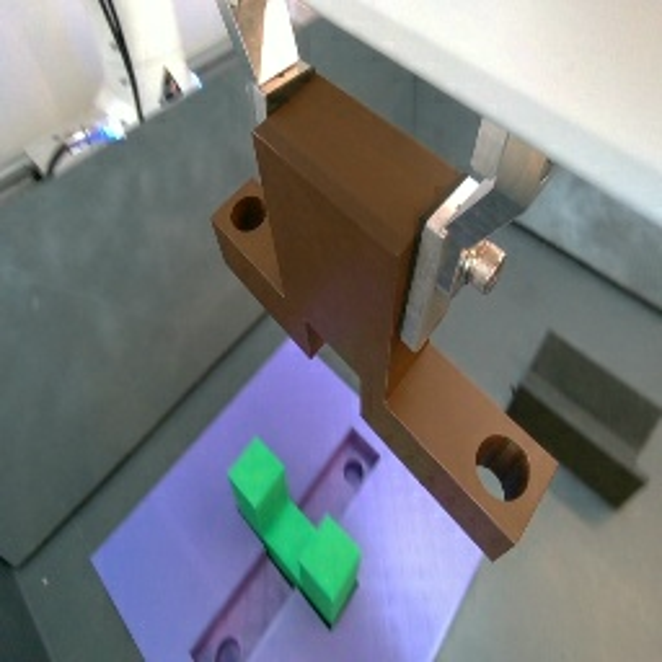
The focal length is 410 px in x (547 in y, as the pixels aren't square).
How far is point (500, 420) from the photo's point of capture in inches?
6.98

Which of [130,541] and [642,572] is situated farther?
[642,572]

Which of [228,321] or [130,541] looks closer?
[130,541]

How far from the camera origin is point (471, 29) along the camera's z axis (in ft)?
0.220

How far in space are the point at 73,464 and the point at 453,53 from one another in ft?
1.406

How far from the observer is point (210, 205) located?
0.460 metres

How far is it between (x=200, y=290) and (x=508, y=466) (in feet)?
1.176

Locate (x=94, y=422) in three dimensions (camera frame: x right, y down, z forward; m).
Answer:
(-0.224, 0.065, 0.393)

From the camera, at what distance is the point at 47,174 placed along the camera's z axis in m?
0.642

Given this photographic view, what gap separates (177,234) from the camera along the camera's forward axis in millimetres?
438

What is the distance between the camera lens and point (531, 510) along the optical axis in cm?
16.2

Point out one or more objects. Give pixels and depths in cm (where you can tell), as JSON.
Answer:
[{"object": "dark fixture", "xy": [593, 422]}, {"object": "purple board", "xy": [202, 505], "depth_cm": 33.7}]

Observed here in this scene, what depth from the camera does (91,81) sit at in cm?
82.5

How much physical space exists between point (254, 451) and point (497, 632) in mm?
236

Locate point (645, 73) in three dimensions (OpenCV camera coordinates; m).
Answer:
(0.044, -0.027, 0.055)

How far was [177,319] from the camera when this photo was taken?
17.31 inches

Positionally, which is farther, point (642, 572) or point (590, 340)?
point (590, 340)

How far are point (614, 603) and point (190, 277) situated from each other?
467 millimetres
